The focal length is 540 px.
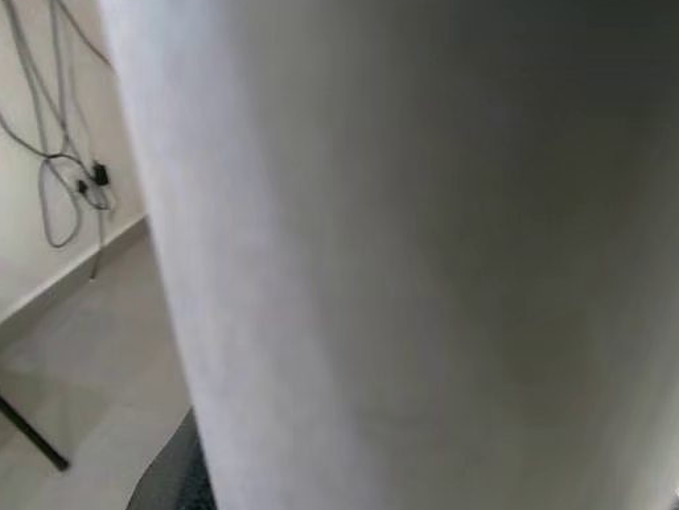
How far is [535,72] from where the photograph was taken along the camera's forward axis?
2.04 inches

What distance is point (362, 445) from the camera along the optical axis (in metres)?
0.060

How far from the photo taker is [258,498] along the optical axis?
6.5 cm

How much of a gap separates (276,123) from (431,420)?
0.117ft

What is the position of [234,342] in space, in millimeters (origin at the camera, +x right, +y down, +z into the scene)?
(-12, 10, 62)

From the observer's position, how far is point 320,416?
2.37 inches

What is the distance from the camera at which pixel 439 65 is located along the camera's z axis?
52 mm

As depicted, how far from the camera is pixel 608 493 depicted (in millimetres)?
61

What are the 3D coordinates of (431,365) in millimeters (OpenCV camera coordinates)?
(10, 12, 56)

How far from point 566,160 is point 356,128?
0.021 meters

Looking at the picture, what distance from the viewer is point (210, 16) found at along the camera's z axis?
0.178ft

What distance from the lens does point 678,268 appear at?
0.183 feet

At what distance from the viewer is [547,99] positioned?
52mm

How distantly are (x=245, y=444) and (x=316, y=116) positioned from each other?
0.040 meters

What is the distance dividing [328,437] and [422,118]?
36 mm

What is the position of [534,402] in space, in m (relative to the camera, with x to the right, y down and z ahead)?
(0.021, 0.016, 0.057)

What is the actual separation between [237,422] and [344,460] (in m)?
0.014

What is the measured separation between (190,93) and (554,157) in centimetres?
3.8
